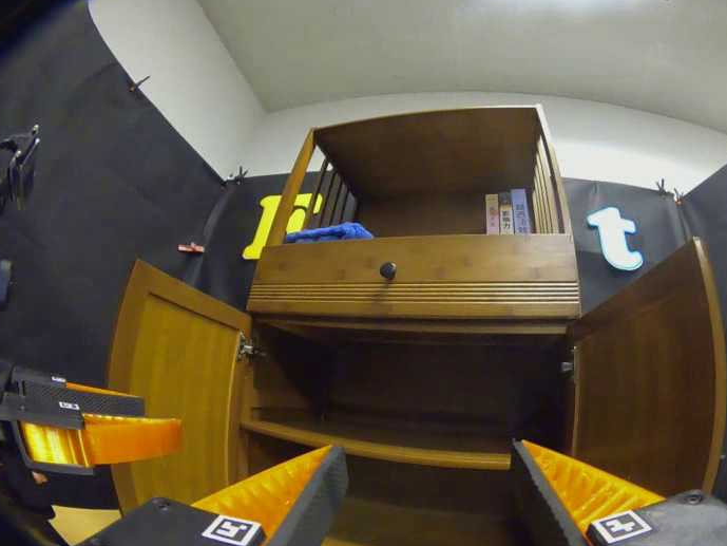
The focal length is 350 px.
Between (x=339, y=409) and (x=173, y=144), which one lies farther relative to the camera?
(x=173, y=144)

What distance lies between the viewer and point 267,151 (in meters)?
2.162

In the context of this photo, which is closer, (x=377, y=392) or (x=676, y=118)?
(x=377, y=392)

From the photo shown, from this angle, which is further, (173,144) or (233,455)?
(173,144)

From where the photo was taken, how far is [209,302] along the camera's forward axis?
1.615 feet

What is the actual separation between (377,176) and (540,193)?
0.503 meters

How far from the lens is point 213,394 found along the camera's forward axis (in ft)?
1.589

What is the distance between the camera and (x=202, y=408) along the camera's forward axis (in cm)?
45.3

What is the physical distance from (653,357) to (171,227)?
4.371 feet

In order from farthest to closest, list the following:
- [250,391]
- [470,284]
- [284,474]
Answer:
[250,391] → [470,284] → [284,474]

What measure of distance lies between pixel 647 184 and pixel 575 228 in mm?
535

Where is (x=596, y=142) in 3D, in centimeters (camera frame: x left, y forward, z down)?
(-135.8, 154.6, -95.1)

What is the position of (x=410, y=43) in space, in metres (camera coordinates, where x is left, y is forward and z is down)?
(-0.214, 1.730, -1.723)

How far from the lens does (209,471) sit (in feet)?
1.418

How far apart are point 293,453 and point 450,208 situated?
87.6 cm

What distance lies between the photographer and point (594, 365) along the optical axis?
0.310 meters

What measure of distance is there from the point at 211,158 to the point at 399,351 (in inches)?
71.92

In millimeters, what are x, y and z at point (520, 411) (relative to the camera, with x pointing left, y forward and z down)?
(-369, 685, 380)

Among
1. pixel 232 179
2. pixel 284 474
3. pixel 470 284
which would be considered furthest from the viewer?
pixel 232 179

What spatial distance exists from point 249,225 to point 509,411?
113.2 cm

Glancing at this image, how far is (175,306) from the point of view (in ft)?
1.403

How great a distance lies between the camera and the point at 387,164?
3.128 ft

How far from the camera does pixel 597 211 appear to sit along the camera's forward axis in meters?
1.024
